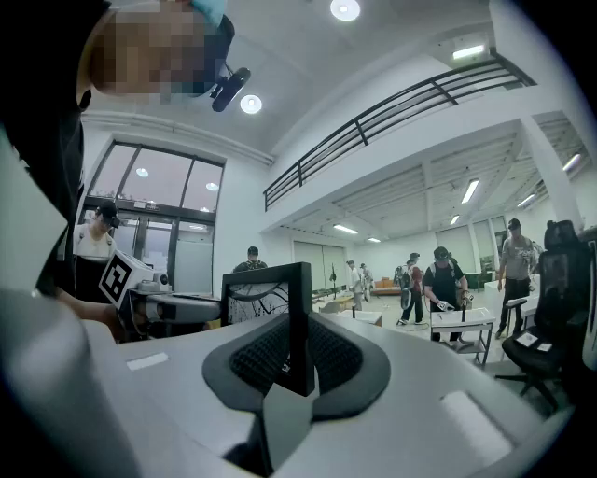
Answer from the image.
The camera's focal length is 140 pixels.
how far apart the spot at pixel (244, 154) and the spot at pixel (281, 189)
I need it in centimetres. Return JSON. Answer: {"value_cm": 183.6}
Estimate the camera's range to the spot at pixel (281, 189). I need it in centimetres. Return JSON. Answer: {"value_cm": 358.0}
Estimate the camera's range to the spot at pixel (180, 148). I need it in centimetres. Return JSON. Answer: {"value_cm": 274.4}
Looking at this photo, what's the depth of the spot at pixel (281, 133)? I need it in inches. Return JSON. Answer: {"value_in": 141.5}
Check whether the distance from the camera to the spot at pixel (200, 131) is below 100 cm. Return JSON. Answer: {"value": false}
